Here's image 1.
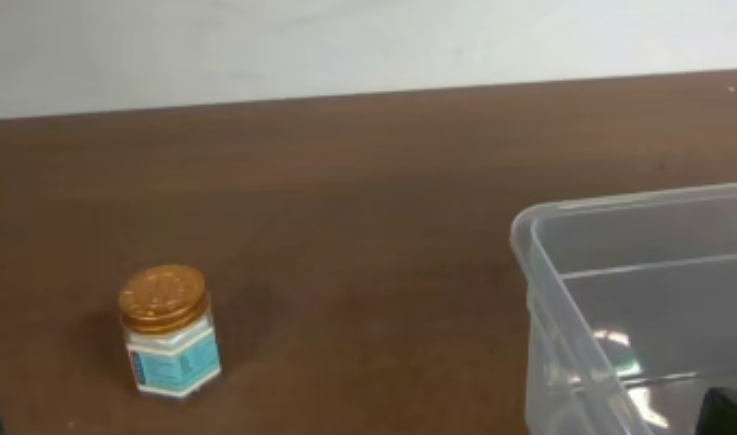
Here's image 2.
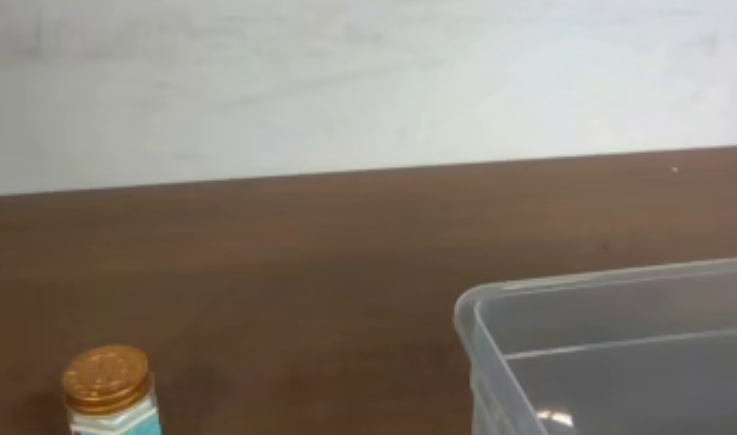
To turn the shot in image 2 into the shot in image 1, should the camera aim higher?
no
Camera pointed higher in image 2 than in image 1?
yes
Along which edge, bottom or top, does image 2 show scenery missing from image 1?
top
